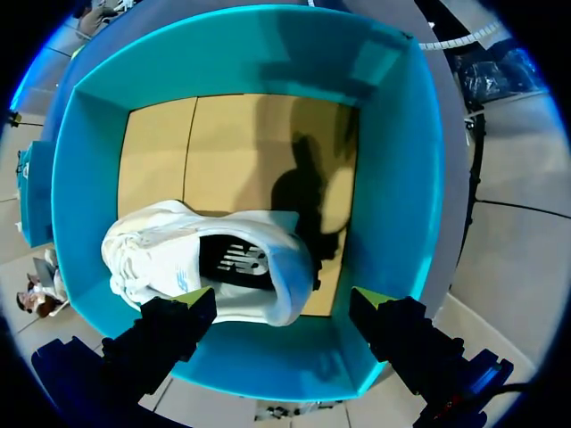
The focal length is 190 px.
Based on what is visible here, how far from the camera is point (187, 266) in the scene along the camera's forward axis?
0.410 feet

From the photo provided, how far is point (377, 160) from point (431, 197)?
84 millimetres

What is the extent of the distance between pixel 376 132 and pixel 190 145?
21.9 cm

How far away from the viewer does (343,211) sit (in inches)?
8.53

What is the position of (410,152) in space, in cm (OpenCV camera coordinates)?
(8.4, -4.4, 9.8)

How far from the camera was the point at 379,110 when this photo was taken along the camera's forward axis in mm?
141

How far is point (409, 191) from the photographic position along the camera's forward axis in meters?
0.102

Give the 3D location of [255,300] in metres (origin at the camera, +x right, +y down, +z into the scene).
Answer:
(-0.026, 0.075, 0.158)

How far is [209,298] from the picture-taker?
0.094m

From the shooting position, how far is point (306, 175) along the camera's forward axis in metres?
0.213

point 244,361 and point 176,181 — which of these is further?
point 176,181

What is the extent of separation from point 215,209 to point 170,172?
8.5 cm

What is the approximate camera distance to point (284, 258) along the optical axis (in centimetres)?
12.3

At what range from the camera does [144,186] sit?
0.716 ft

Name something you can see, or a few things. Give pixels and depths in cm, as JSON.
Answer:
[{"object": "beige shoe", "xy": [179, 259], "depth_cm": 12.5}]

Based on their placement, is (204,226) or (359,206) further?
(359,206)

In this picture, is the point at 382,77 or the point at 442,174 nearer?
the point at 442,174

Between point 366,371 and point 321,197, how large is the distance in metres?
0.184
